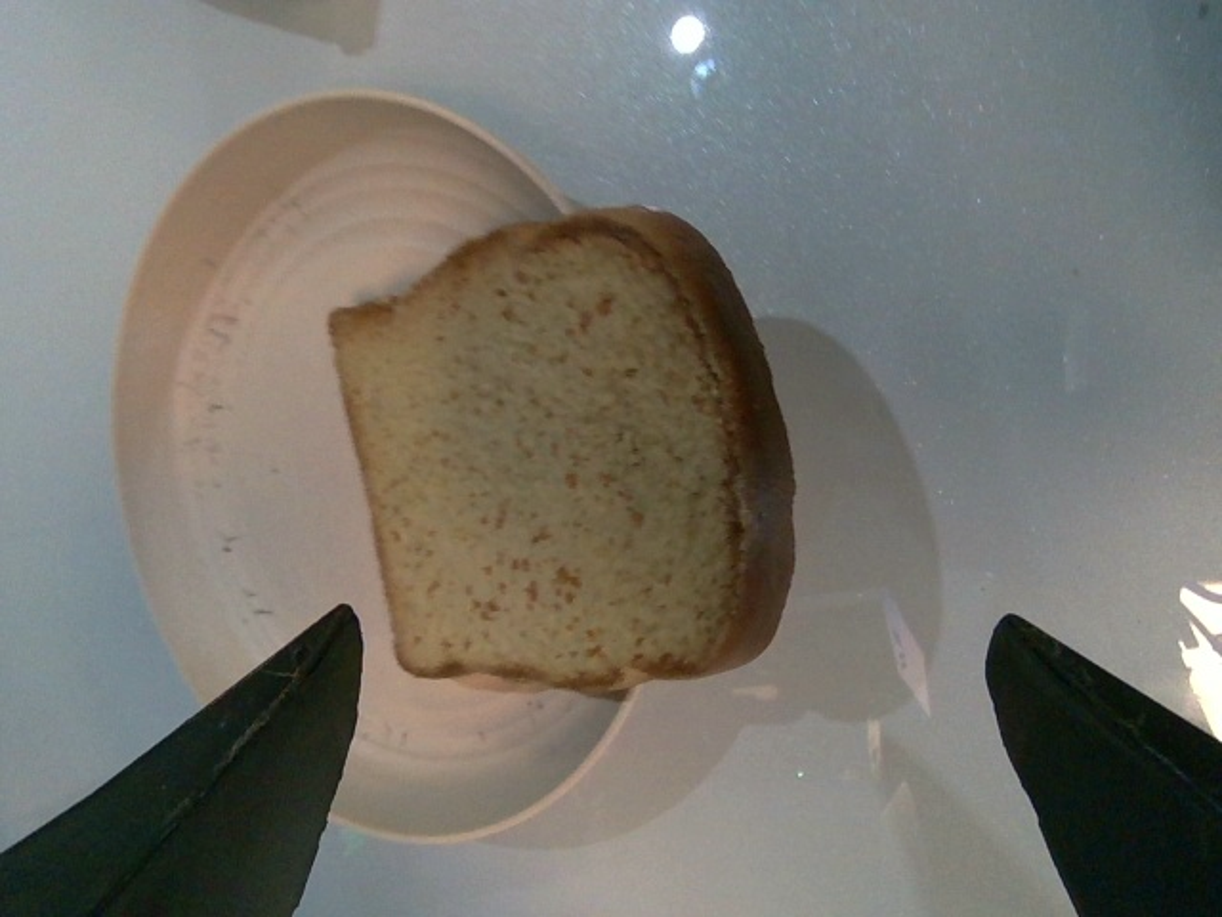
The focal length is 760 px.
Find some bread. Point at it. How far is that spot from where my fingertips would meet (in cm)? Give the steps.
Where the fingertips would meet: pixel (671, 638), depth ≈ 10.0 cm
Bread: pixel (569, 440), depth ≈ 16.7 cm
Forward = object depth - fingertip depth = 16.7 - 10.0 = 6.7 cm
Right of the fingertips ≈ -1.7 cm
Down from the fingertips ≈ -2.8 cm
Total distance = √(forward² + right² + down²) = √(6.7² + (-1.7)² + (-2.8)²) = 7.5 cm
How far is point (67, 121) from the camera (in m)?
0.325
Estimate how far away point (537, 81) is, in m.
0.221
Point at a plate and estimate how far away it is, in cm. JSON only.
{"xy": [329, 201], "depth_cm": 24.5}
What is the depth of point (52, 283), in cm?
34.1
